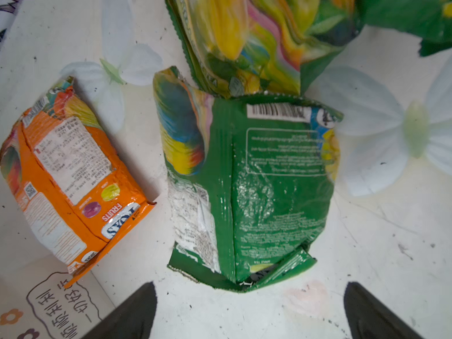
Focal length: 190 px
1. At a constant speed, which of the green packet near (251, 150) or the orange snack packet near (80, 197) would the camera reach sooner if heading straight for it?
the green packet
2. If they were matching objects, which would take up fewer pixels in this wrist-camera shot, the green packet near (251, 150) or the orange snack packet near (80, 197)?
the orange snack packet
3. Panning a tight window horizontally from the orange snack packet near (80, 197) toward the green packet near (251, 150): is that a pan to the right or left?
right
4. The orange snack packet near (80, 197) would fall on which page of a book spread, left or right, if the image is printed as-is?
left
